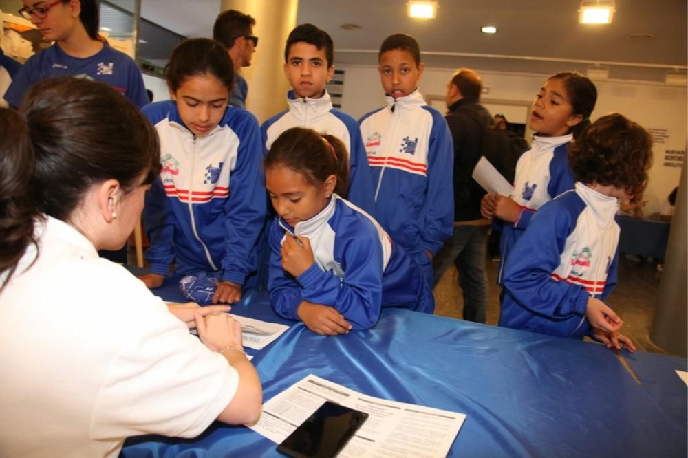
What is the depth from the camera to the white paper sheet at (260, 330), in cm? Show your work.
Edges: (230, 315), (289, 327)
True size parallel to the image plane ~ 17.7 cm
Size in pixels = sqrt((289 - 230)**2 + (327 - 315)**2) = 60 px
Focal length ~ 470 px
Distance from the camera = focal length * true size / size in pixels = 470 * 17.7 / 60 = 138.7 cm
